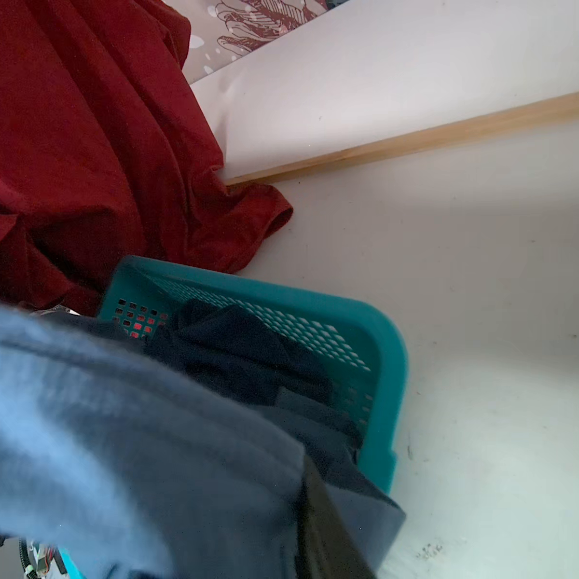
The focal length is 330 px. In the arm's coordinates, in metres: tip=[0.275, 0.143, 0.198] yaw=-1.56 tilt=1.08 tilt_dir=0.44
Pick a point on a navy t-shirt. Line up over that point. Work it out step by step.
Navy t-shirt: pixel (237, 351)
Spot straight below the gripper: (360, 469)
Offset right in the picture: about -0.112 m
Offset up in the picture: about 0.081 m
Picture right, in the arm's axes = (cos(yaw), sin(yaw)) = (cos(-1.56), sin(-1.56)) = (0.011, -1.000)
Picture up, in the arm's axes = (-sin(yaw), cos(yaw)) = (1.000, 0.011)
Move = offset right * picture right + offset up * picture up = -0.112 * (0.011, -1.000) + 0.081 * (1.000, 0.011) = (0.080, 0.113) m
Goal = tip + move = (0.275, 0.143) + (0.080, 0.113) = (0.355, 0.256) m
Distance to move = sqrt(0.080^2 + 0.113^2) = 0.138 m
Lined up before moving (within 0.02 m)? 0.138 >= 0.02, so no
